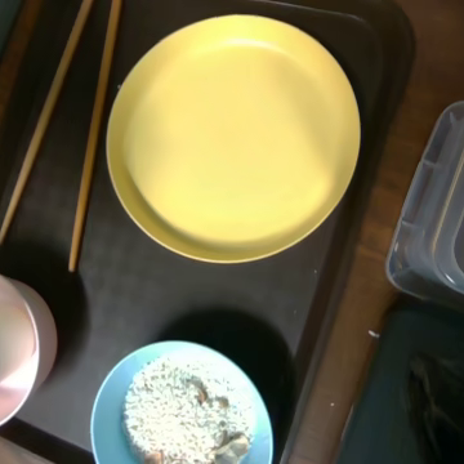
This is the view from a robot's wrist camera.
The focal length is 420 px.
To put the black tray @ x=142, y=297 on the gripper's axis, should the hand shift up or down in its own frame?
down
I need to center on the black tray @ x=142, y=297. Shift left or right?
left
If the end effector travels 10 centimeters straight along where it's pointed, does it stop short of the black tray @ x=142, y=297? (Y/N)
Y
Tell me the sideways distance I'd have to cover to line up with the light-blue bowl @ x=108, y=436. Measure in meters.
left by 0.059 meters
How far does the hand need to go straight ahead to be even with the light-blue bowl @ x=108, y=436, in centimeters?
approx. 13.1 centimeters
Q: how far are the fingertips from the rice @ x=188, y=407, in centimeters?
approx. 22.0 centimeters
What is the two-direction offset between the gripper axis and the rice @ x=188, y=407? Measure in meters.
left by 0.003 meters; down by 0.166 meters
